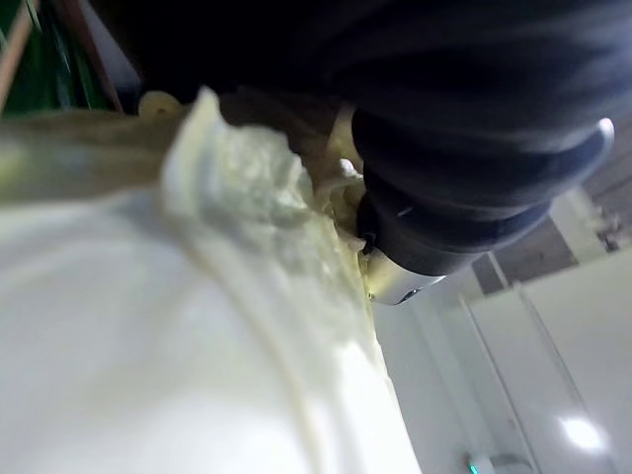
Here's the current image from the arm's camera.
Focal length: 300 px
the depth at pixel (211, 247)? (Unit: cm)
Looks like 10.2 centimeters.
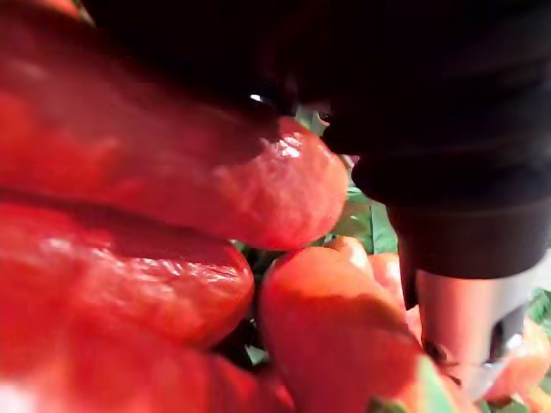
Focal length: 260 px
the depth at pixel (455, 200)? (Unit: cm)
Looks like 7.5 centimeters.
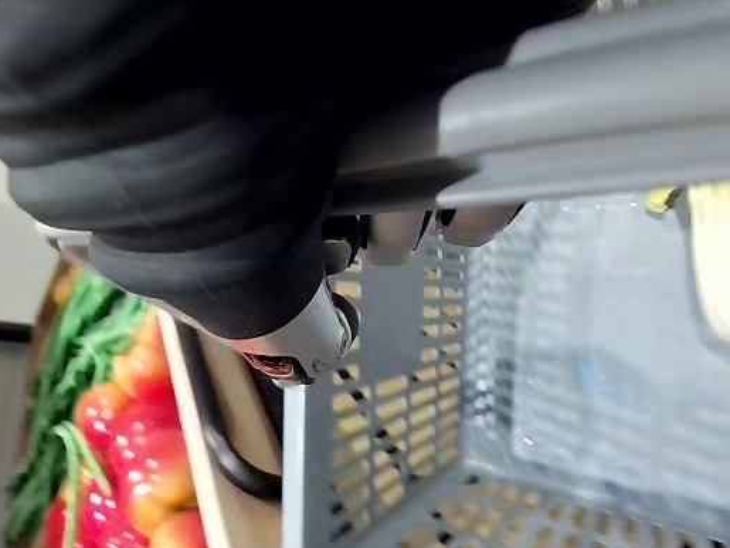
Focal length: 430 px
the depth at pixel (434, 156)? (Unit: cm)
Looks like 6.6 centimeters.
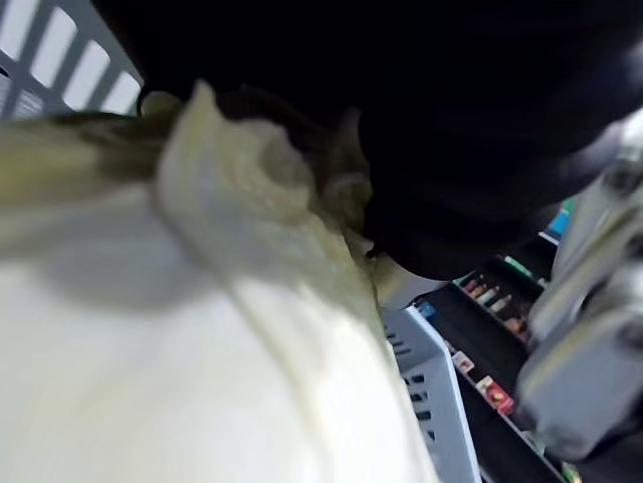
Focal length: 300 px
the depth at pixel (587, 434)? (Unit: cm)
Looks like 9.6 centimeters.
